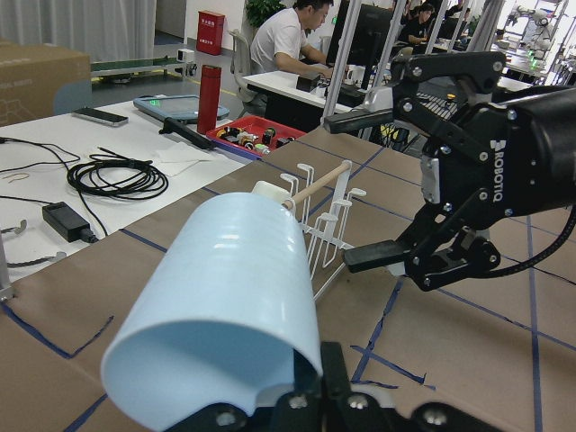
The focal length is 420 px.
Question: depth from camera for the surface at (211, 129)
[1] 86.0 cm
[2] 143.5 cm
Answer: 2

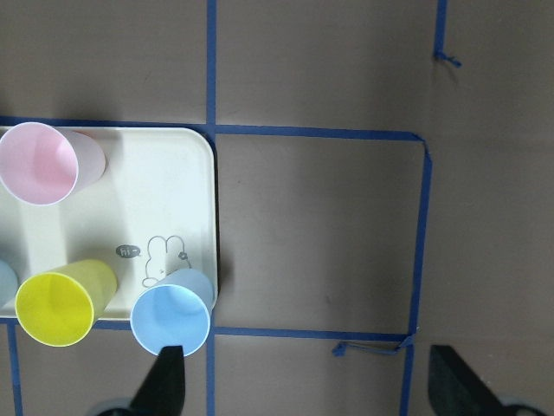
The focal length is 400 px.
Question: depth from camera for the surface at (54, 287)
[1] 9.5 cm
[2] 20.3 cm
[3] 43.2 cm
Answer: 3

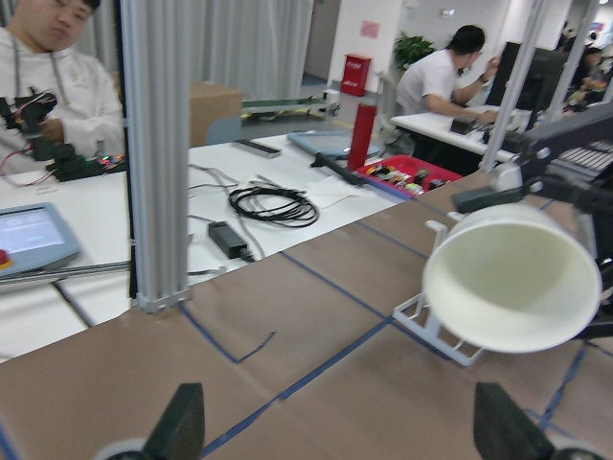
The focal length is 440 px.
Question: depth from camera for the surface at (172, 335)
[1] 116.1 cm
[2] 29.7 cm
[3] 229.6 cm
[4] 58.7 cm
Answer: 4

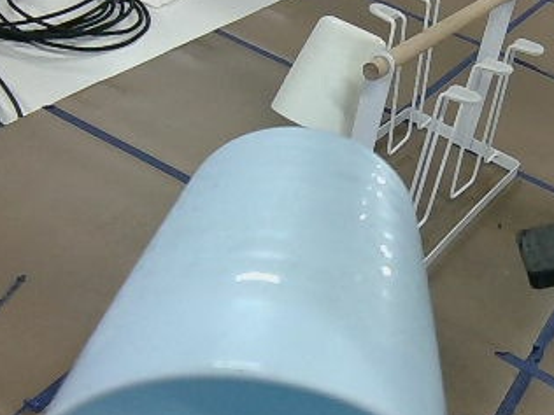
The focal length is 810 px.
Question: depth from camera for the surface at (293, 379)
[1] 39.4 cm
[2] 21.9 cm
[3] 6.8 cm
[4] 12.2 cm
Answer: 4

